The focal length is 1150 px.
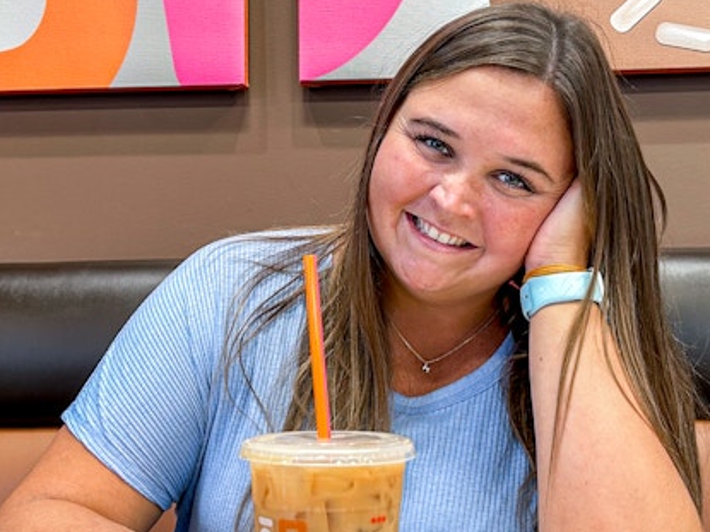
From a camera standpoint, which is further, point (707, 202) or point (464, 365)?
point (707, 202)

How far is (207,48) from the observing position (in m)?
1.76

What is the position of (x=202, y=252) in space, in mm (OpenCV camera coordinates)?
(-176, -16, 1346)

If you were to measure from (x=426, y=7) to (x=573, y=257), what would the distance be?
25.0 inches

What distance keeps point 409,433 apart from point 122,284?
1.77 feet

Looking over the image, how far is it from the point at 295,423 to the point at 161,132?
30.1 inches

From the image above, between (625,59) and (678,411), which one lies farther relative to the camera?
(625,59)

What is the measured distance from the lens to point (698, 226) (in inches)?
66.9

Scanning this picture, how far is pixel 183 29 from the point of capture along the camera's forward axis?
1.76 meters

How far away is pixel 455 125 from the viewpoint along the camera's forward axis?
1.17 metres

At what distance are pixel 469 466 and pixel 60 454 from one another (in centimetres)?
42

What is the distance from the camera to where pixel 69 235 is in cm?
185

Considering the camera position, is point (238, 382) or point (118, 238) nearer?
point (238, 382)

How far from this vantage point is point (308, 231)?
140cm

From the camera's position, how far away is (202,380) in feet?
4.05

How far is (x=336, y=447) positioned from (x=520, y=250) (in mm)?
565

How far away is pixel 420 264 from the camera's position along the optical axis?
3.85ft

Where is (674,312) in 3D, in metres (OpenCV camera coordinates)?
(0.42, 0.06, 1.48)

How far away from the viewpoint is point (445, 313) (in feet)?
4.25

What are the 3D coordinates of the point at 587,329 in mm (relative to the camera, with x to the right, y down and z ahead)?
(238, 65, 1163)

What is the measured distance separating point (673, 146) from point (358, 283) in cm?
69
